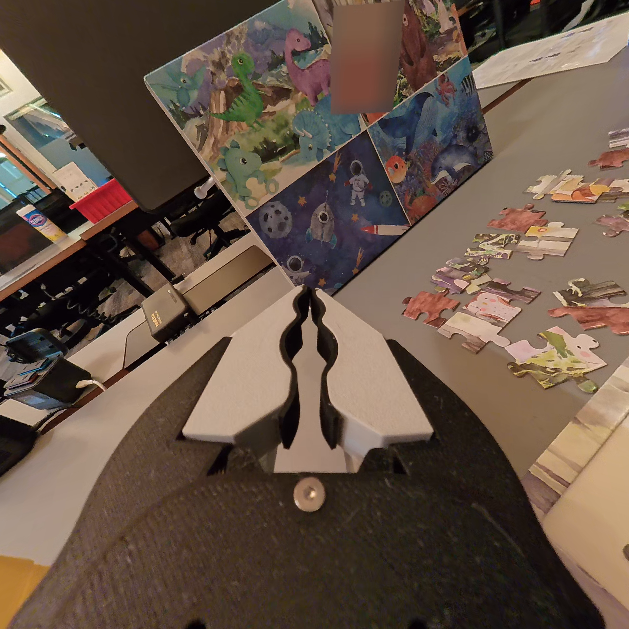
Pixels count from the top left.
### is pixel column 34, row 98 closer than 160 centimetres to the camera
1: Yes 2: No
2: No

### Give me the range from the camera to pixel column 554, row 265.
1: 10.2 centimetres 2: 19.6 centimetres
2: 19.6 centimetres

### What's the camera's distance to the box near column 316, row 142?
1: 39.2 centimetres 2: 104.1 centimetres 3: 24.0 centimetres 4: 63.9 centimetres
3: 24.0 centimetres

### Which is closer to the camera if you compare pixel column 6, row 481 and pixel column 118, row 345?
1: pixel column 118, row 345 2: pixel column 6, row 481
2: pixel column 6, row 481

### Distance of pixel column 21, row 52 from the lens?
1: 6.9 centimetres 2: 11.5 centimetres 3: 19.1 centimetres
3: 19.1 centimetres

